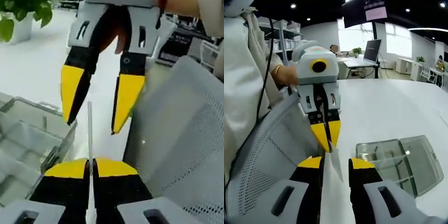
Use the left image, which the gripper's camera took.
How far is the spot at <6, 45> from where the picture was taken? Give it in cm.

55.1 centimetres, roughly.

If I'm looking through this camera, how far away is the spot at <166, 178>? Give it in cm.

The spot at <166, 178> sits about 20.9 centimetres away.

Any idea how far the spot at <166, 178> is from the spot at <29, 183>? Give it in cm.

~17.5 centimetres

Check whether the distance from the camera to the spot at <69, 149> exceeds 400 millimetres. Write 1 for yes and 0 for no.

0

